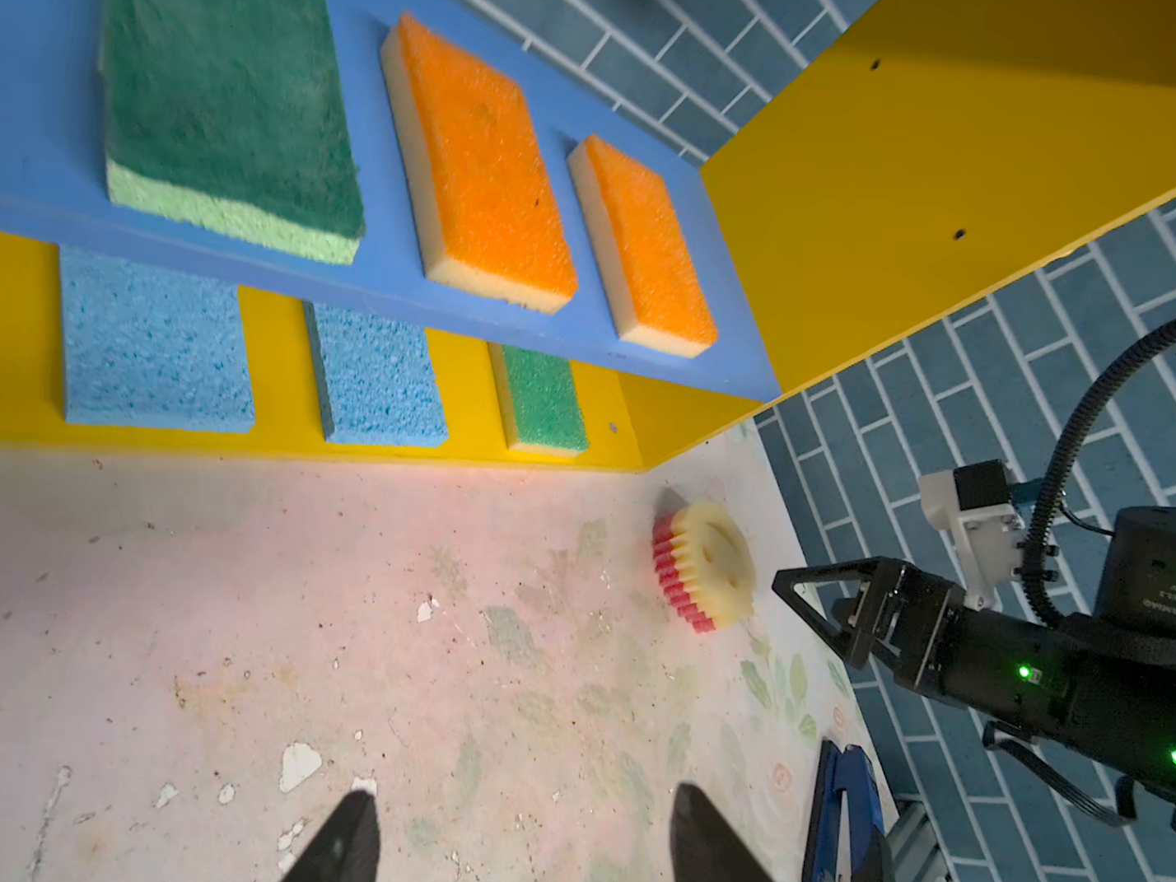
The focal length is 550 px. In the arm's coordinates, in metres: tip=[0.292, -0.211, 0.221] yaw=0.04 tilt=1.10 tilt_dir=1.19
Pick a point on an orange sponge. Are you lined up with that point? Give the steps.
Orange sponge: pixel (487, 217)
Going straight down, the gripper lands at: (204, 810)
Gap right in the picture ≈ 0.020 m
Gap up in the picture ≈ 0.201 m
Picture right, in the arm's axes = (cos(yaw), sin(yaw)) = (cos(0.04), sin(0.04)) = (0.999, 0.040)
Picture up, in the arm's axes = (-sin(yaw), cos(yaw)) = (-0.040, 0.999)
Move = gap right × picture right + gap up × picture up = 0.020 × (0.999, 0.040) + 0.201 × (-0.040, 0.999) = (0.012, 0.202) m
Target = tip + move = (0.292, -0.211) + (0.012, 0.202) = (0.304, -0.009) m
Length of the move = √(0.012² + 0.202²) = 0.202 m
Lined up (within 0.02 m)? 0.202 ≥ 0.02, so no
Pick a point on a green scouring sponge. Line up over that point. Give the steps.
Green scouring sponge: pixel (229, 151)
Going straight down, the gripper lands at: (204, 810)
Gap right in the picture ≈ -0.069 m (measured parallel to the ground, though from here the point appears right of the landing spot)
Gap up in the picture ≈ 0.161 m
Picture right, in the arm's axes = (cos(yaw), sin(yaw)) = (cos(0.04), sin(0.04)) = (0.999, 0.040)
Picture up, in the arm's axes = (-sin(yaw), cos(yaw)) = (-0.040, 0.999)
Move = gap right × picture right + gap up × picture up = -0.069 × (0.999, 0.040) + 0.161 × (-0.040, 0.999) = (-0.075, 0.158) m
Target = tip + move = (0.292, -0.211) + (-0.075, 0.158) = (0.217, -0.053) m
Length of the move = √((-0.075)² + 0.158²) = 0.175 m
Lined up before the move (within 0.02 m)? 0.175 ≥ 0.02, so no
